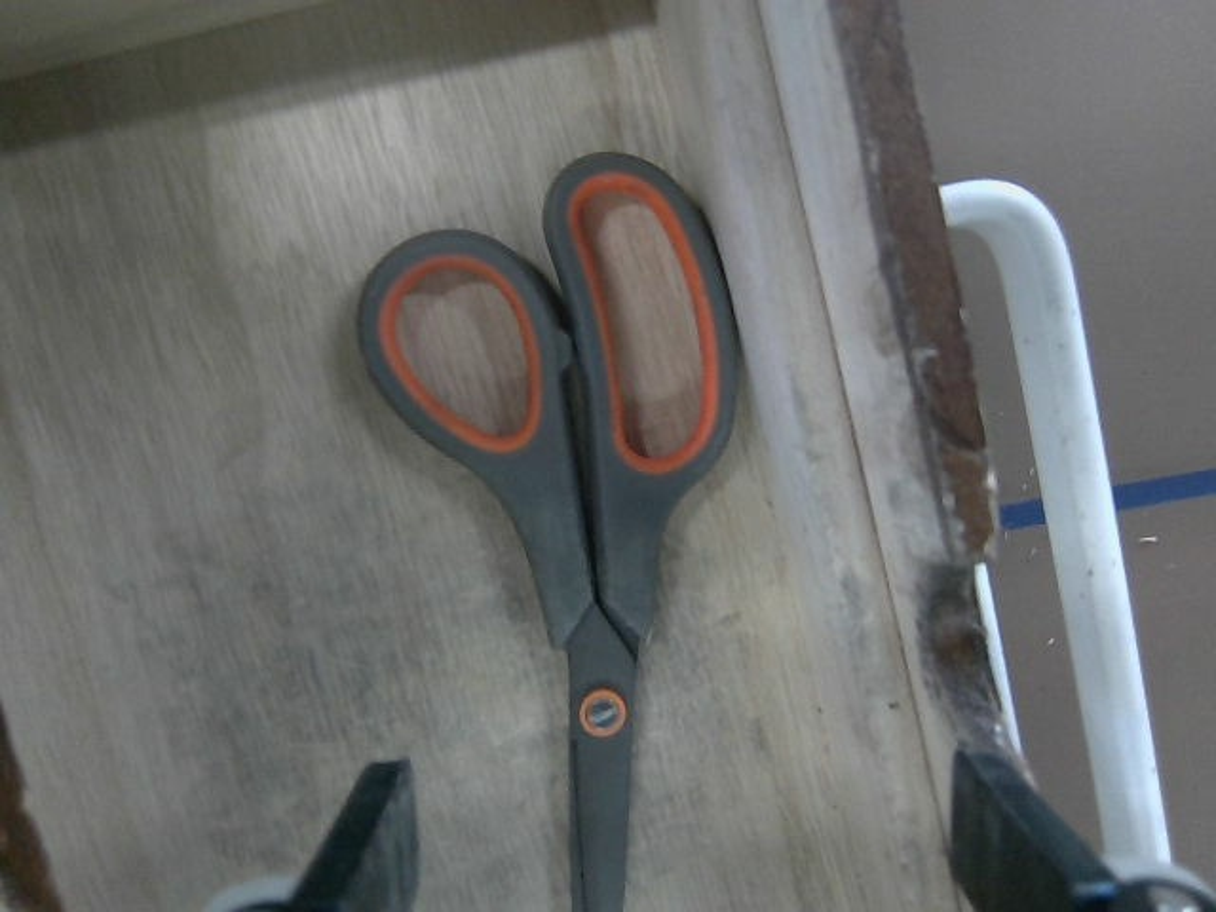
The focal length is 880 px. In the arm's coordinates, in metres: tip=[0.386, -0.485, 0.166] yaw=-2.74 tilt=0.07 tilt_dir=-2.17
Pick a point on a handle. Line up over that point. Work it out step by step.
Handle: at (635, 485)
Where the gripper would land: (654, 696)
Error right in the picture ≈ -0.004 m
Error up in the picture ≈ 0.050 m
Picture right, in the arm's axes = (cos(yaw), sin(yaw)) = (cos(-2.74), sin(-2.74)) = (-0.920, -0.391)
Picture up, in the arm's axes = (-sin(yaw), cos(yaw)) = (0.391, -0.920)
Move = error right × picture right + error up × picture up = -0.004 × (-0.920, -0.391) + 0.050 × (0.391, -0.920) = (0.023, -0.044) m
Target = tip + move = (0.386, -0.485) + (0.023, -0.044) = (0.409, -0.529) m
Distance to move = √(0.023² + (-0.044)²) = 0.050 m
Already lined up (within 0.02 m)? 0.050 ≥ 0.02, so no
